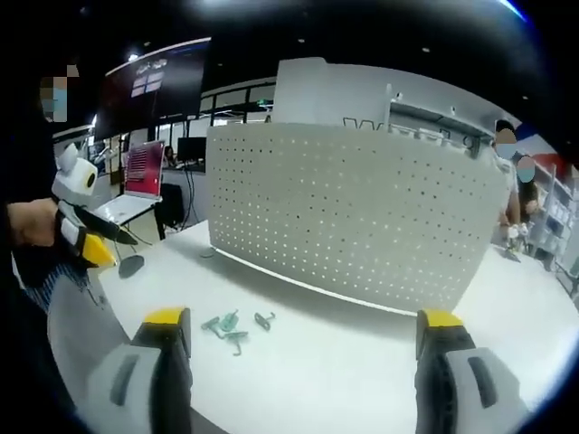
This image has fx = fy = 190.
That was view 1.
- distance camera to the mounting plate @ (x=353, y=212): 355 millimeters
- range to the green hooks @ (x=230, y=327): 313 millimeters
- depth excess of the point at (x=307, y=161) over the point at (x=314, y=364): 96 millimeters
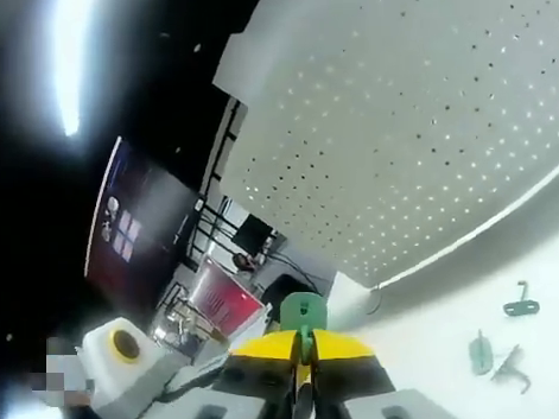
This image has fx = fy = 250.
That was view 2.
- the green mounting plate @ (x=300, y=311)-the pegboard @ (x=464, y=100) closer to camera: The green mounting plate
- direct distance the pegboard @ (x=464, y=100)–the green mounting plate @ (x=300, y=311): 267 millimeters
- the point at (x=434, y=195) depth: 288 millimeters
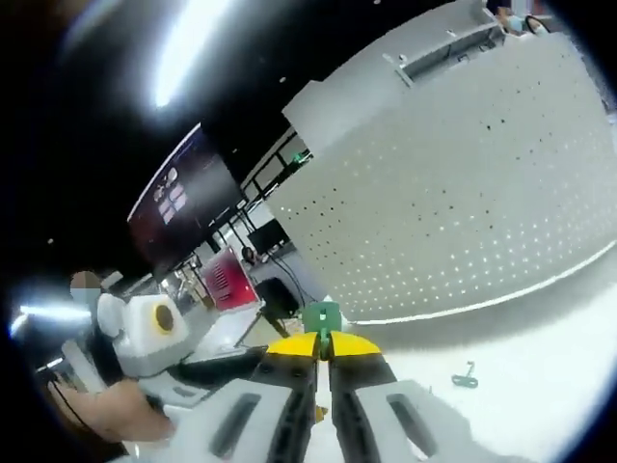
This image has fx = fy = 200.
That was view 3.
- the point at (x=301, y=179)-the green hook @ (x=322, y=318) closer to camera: The green hook @ (x=322, y=318)
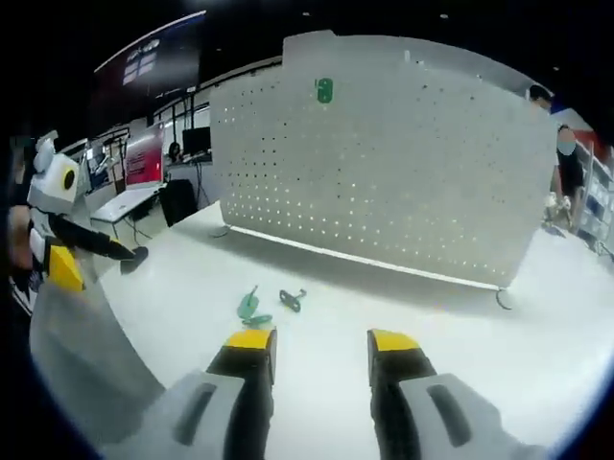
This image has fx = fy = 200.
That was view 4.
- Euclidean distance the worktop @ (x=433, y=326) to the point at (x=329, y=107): 380 millimeters
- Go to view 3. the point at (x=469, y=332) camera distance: 251 millimeters
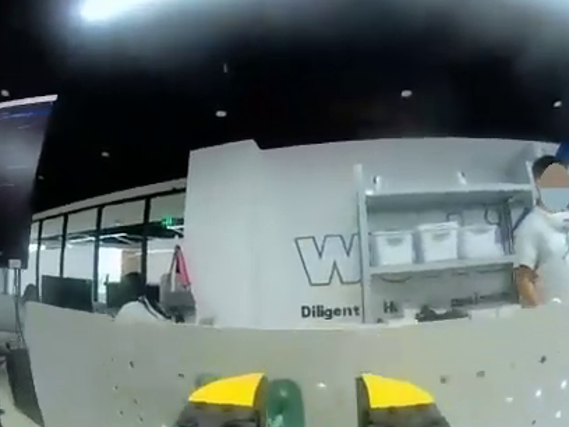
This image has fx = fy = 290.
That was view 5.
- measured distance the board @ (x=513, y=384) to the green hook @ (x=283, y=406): 157 millimeters
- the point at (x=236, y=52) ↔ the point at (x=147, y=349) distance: 2282 millimeters
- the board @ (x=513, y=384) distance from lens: 125 millimeters
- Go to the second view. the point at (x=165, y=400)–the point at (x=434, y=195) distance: 364 millimeters
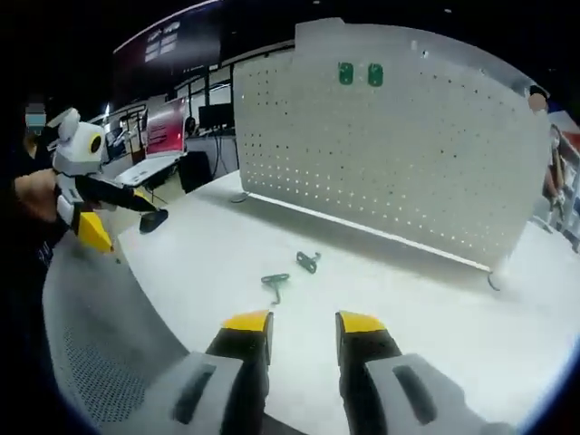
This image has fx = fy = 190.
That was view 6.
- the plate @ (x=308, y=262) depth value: 304 millimeters
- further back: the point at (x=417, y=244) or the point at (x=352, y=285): The point at (x=417, y=244)
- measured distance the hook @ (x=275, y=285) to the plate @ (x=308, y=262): 64 millimeters
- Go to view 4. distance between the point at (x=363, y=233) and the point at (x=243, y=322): 254 millimeters
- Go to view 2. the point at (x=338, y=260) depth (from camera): 454 millimeters
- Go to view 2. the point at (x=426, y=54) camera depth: 189 millimeters
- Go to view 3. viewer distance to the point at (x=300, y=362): 73 millimeters
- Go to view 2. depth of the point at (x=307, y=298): 130 millimeters
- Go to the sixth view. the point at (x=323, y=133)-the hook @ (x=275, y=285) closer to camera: The hook @ (x=275, y=285)
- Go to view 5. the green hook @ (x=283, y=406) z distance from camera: 160 millimeters
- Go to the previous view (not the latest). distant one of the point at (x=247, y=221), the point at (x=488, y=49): The point at (x=247, y=221)
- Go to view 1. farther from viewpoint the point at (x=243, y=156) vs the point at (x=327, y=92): The point at (x=327, y=92)
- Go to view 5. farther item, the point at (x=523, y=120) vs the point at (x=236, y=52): The point at (x=523, y=120)
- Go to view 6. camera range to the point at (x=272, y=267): 312 millimeters
